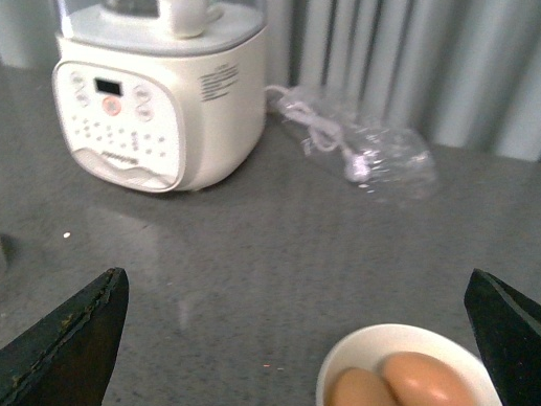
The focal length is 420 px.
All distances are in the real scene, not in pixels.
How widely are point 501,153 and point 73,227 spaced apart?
627 mm

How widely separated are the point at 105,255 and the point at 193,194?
149mm

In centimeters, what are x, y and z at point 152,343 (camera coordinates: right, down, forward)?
(-10.1, 12.0, 35.4)

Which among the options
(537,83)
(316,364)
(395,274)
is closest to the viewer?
(316,364)

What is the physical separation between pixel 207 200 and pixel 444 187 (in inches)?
13.39

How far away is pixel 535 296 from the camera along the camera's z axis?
43.9 cm

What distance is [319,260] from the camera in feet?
1.516

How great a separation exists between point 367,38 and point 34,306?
520 millimetres

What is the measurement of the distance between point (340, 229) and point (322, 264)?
70mm

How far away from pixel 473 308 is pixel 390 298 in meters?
0.335

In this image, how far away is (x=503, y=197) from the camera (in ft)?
1.961

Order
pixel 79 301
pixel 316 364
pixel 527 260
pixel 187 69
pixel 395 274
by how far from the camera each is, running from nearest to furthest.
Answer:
pixel 79 301 → pixel 316 364 → pixel 187 69 → pixel 395 274 → pixel 527 260

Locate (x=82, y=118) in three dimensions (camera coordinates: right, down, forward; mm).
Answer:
(-204, -91, 441)

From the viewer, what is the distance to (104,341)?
8.7cm

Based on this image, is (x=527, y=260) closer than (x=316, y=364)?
No

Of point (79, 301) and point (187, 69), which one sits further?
point (187, 69)

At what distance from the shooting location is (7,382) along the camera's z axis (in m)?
0.063

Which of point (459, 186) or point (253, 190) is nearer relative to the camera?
point (253, 190)

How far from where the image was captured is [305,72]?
24.58 inches

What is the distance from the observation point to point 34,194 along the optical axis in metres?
0.518

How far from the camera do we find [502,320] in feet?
0.291

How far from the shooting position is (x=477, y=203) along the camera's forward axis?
0.580 m

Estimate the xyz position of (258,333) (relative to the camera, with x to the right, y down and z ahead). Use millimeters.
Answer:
(-10, 115, 371)
